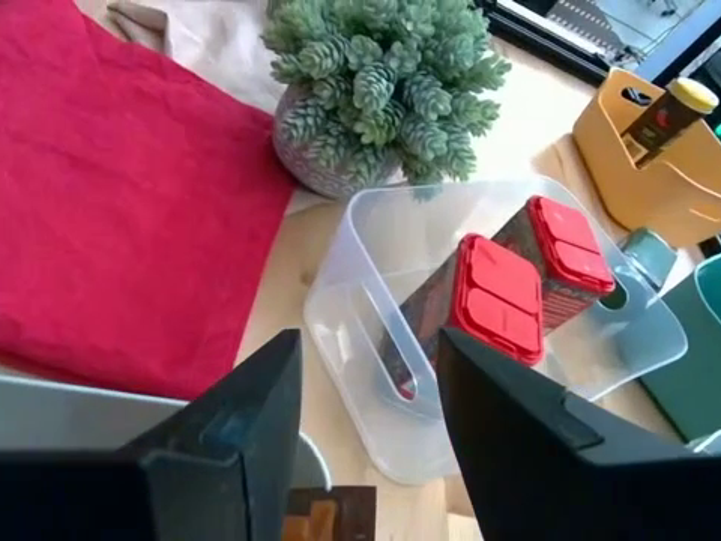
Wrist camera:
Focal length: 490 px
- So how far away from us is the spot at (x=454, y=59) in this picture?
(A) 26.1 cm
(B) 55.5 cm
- (A)
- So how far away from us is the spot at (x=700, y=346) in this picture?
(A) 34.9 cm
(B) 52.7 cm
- (A)
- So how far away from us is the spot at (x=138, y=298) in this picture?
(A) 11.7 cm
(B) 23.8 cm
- (B)
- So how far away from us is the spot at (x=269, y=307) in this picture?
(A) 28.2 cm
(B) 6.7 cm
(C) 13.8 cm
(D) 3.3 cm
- (A)
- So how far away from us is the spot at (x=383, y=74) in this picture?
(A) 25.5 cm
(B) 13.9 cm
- (A)
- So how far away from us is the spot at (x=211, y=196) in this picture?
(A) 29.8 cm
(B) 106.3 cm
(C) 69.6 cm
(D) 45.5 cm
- (A)
